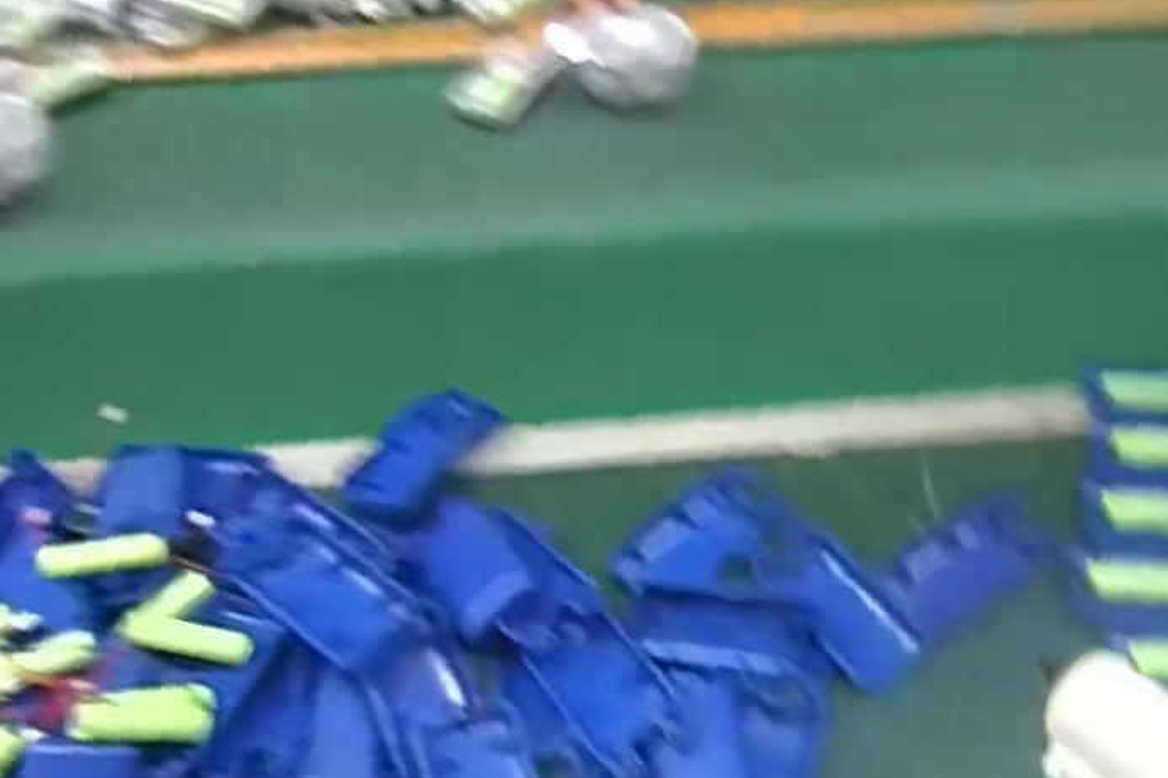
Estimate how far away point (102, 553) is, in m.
0.531
